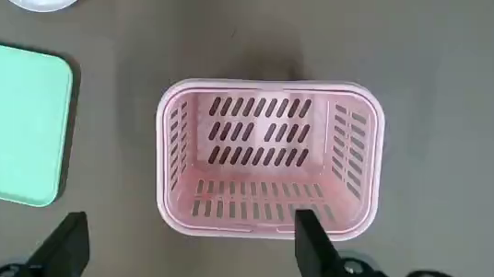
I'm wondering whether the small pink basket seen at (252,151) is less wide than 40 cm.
Yes
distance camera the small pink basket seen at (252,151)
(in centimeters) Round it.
Roughly 59 cm
